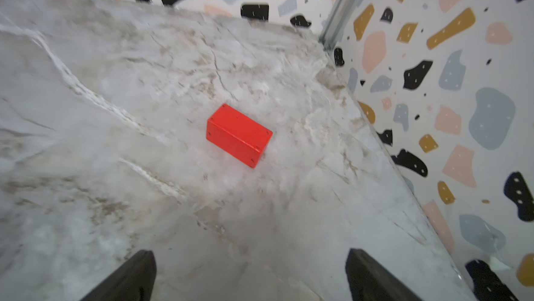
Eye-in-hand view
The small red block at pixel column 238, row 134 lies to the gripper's left.
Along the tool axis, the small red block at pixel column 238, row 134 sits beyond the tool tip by 11 centimeters.
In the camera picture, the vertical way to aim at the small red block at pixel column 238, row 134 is up.
